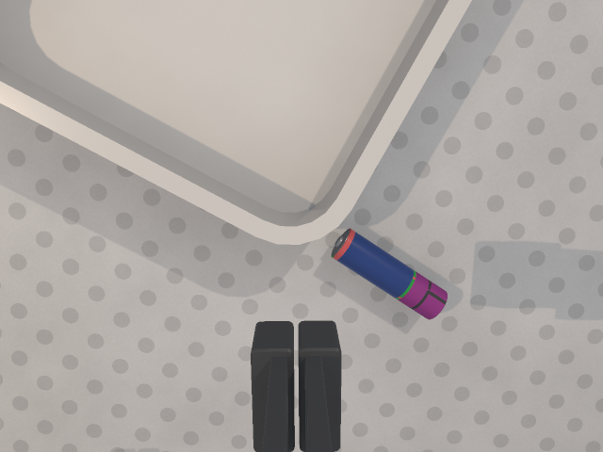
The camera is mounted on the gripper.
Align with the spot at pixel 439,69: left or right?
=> The answer is right.
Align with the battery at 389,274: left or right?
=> The answer is right.
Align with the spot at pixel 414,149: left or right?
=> The answer is right.
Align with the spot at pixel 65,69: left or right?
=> The answer is left.
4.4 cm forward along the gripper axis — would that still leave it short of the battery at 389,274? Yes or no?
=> Yes.
